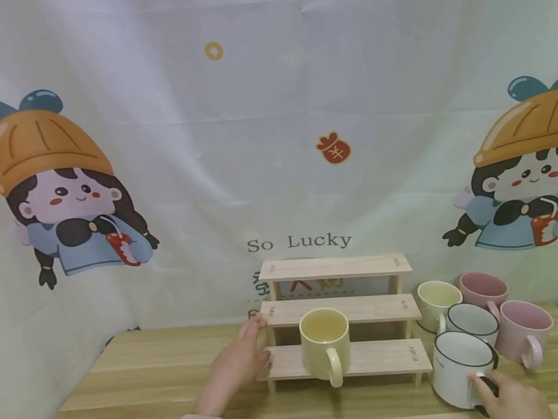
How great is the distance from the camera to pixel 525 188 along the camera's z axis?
0.514m

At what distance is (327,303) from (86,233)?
0.497 meters

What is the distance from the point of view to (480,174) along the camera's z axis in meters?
0.505

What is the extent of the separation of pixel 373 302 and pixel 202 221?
373 millimetres

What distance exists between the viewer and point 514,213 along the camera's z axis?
545 millimetres

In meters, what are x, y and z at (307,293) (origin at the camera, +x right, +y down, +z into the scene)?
(0.066, 0.210, 0.687)

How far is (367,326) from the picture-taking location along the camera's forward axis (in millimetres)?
699

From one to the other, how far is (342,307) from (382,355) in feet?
0.362

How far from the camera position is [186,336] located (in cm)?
72.0

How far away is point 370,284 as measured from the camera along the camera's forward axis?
66.0 centimetres

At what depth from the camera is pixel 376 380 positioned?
525 millimetres

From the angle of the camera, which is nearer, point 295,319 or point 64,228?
point 295,319

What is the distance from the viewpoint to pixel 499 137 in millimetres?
472

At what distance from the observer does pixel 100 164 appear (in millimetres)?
567

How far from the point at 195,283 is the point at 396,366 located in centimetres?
43.6

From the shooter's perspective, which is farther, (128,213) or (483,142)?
(128,213)

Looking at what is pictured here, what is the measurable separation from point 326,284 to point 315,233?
14.7 cm

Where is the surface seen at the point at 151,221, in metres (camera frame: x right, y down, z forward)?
(-0.237, 0.025, 0.610)

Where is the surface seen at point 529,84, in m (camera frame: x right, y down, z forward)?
(0.389, -0.218, 0.436)

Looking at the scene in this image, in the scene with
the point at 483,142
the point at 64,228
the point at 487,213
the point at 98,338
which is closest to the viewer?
the point at 483,142

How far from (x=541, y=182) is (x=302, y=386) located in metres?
0.596

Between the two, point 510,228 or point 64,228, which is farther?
point 64,228

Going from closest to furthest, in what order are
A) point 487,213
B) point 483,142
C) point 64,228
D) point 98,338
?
1. point 483,142
2. point 487,213
3. point 64,228
4. point 98,338
